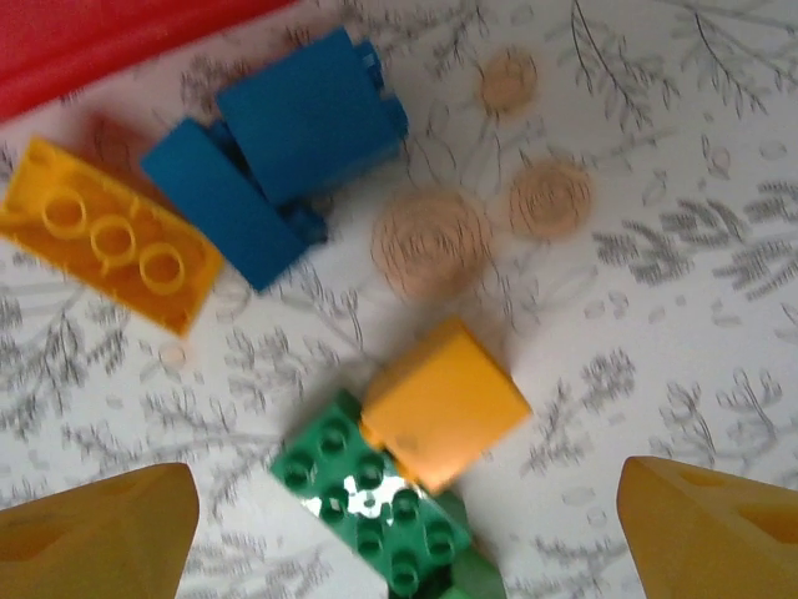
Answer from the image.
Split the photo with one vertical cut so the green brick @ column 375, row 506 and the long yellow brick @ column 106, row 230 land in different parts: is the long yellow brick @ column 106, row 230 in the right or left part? Left.
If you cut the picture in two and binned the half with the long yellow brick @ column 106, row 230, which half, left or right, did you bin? Left.
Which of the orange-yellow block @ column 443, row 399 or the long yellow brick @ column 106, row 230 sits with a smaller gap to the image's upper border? The long yellow brick.
